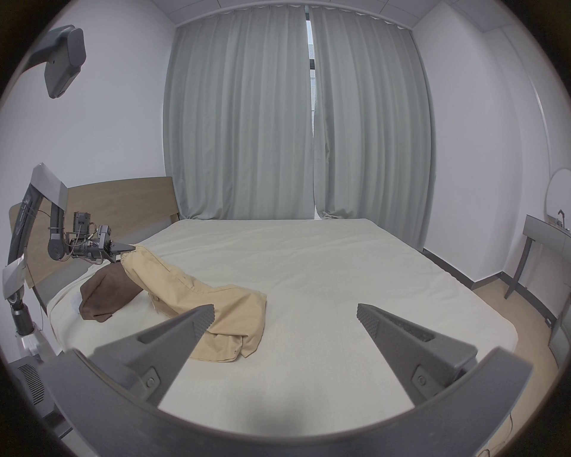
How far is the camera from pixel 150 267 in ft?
1.008

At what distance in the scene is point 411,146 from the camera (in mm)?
1145

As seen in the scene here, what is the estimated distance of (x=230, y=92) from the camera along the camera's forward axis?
43.21 inches

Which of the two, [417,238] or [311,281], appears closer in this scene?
[311,281]

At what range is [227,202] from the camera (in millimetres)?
1469

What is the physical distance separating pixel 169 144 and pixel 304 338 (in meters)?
1.864

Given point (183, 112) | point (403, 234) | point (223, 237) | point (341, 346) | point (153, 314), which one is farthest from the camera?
point (403, 234)

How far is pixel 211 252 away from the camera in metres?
0.795

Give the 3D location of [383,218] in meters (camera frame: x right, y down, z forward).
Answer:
(1.008, -0.108, 1.407)

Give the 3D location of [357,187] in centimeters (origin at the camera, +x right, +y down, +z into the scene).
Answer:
(68.4, -39.2, 135.0)

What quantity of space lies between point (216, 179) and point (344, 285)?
1.386 metres

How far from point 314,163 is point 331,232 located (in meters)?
0.651

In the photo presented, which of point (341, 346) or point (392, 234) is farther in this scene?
point (392, 234)

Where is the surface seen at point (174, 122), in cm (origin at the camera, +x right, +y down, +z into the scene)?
(-111.0, -106.4, 114.7)

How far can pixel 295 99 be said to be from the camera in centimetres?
112.9

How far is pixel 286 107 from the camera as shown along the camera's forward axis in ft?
3.782

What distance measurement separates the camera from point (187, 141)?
1.235 metres

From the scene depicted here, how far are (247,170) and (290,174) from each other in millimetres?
393

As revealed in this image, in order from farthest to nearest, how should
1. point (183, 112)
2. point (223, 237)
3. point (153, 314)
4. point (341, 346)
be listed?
point (183, 112) → point (223, 237) → point (153, 314) → point (341, 346)

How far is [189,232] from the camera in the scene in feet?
3.603

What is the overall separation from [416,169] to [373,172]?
0.496 metres

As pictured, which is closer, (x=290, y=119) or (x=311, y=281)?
(x=311, y=281)

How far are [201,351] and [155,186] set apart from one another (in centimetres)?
145.2
